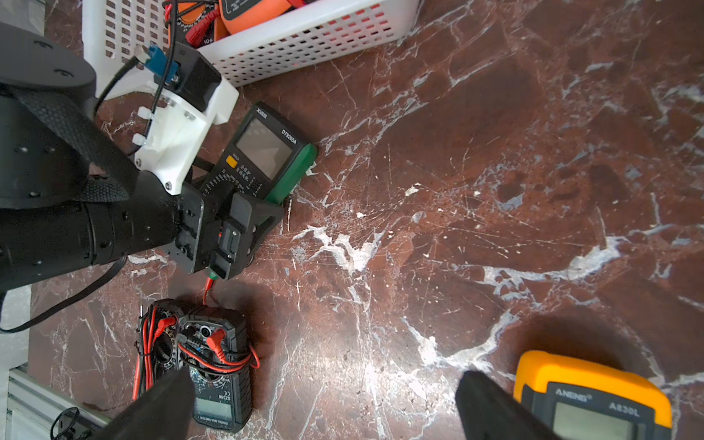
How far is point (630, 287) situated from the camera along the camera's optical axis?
0.212 metres

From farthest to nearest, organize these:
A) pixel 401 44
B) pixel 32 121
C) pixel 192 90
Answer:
pixel 401 44, pixel 192 90, pixel 32 121

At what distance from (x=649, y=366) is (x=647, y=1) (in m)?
0.227

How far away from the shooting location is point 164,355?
31.1cm

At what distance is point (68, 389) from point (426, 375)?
1.915ft

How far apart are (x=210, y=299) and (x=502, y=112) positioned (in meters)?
0.351

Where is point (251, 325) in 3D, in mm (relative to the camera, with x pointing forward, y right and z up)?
(309, -115, -111)

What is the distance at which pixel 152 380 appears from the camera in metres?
0.308

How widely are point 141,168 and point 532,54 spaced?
0.314 meters

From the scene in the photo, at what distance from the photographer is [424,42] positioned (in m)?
0.260

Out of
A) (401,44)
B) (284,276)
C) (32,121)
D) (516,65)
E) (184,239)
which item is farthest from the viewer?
(284,276)

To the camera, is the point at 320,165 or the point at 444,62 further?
the point at 320,165

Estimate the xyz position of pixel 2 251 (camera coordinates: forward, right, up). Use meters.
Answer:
(0.121, -0.173, -0.014)

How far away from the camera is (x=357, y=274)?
272 mm

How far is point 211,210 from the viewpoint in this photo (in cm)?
20.0

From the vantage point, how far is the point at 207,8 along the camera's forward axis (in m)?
0.285

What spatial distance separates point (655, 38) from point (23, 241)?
1.312ft

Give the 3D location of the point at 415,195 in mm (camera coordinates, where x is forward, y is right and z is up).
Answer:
(258, 54, 20)

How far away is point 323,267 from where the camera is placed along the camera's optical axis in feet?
0.930

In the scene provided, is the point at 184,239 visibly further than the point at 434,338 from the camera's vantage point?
No

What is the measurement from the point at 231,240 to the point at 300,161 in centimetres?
9.8

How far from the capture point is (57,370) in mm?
438
